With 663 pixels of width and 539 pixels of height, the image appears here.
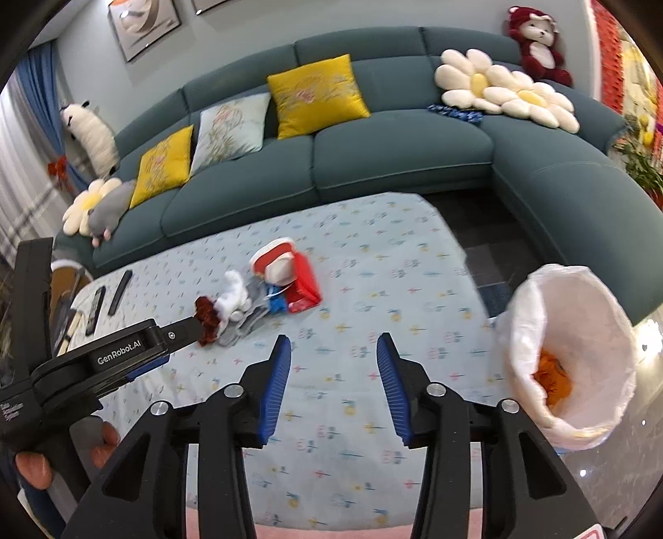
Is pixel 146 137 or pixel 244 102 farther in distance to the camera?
pixel 146 137

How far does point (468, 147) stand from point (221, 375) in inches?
38.95

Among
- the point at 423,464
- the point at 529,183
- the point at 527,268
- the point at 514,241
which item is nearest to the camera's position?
the point at 423,464

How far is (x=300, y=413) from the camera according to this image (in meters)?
0.277

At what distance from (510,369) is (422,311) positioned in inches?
5.58

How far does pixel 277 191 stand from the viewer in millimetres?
867

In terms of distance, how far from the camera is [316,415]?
0.270 m

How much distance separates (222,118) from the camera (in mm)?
994

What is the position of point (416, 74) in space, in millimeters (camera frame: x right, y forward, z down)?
(434, 977, -1072)

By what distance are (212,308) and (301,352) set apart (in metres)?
0.160

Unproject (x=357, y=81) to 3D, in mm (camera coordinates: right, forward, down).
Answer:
(121, 1010, -987)

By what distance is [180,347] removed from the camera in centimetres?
15.2

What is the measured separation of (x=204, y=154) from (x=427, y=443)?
4.382 ft

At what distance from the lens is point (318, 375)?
0.304 m

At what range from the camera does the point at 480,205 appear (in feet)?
3.480

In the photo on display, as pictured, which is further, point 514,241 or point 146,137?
point 146,137

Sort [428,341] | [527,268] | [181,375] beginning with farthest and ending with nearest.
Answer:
[527,268], [181,375], [428,341]

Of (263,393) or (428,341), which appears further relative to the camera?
(428,341)

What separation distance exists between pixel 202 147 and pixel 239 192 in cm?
46.1

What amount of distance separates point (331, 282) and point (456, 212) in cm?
94.3

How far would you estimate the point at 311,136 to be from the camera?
1.052 meters

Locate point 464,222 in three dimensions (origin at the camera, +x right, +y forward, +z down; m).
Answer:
(0.582, 1.021, -0.249)

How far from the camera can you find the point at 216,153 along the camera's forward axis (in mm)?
1011
